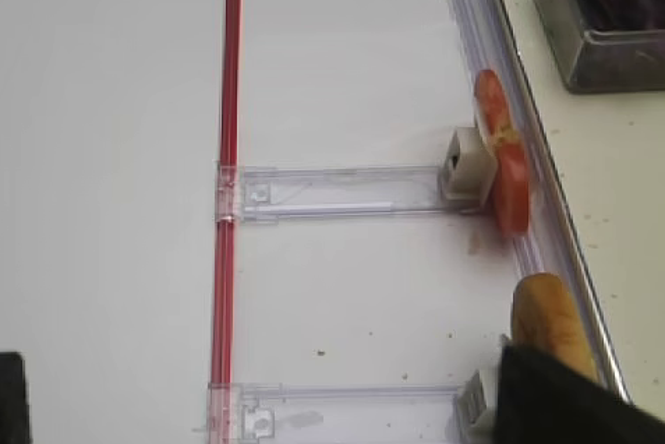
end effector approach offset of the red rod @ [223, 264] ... 24.6 cm
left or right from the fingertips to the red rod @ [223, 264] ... Left
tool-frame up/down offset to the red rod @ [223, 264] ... Down: 8.2 cm
